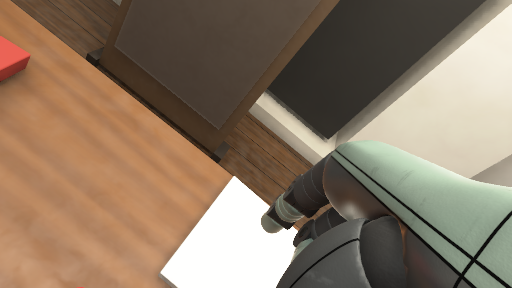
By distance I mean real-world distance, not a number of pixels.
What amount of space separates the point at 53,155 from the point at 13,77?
151 millimetres

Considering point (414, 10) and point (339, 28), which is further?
point (339, 28)

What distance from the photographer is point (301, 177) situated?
0.613 feet

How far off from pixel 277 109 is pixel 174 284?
1.360 m

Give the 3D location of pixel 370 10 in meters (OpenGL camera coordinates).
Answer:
(0.496, 0.579, -1.395)

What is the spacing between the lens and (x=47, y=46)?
567 mm

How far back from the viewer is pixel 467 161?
157.8 centimetres

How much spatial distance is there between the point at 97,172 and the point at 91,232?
9.4 cm

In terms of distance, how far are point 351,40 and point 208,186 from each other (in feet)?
3.862

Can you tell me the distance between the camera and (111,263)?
408 millimetres

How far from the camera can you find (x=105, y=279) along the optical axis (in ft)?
1.287

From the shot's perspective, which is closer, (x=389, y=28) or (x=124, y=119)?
(x=124, y=119)

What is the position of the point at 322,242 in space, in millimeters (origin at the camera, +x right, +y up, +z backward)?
(20, -29, -96)

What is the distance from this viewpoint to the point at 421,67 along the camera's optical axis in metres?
1.548

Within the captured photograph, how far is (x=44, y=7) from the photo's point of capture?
128.0cm

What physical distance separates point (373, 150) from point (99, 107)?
0.532 meters

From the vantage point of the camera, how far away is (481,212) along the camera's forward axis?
0.228 feet

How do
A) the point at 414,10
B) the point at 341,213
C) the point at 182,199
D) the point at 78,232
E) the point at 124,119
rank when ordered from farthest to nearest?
the point at 414,10
the point at 124,119
the point at 182,199
the point at 78,232
the point at 341,213

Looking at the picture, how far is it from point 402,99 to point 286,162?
62.4cm

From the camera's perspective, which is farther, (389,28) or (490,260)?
(389,28)

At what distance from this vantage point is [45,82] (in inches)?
20.40

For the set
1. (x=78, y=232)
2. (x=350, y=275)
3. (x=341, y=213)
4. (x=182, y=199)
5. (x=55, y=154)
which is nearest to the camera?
(x=350, y=275)

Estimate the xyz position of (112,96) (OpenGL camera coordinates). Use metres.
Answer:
(-0.259, 0.086, -0.582)
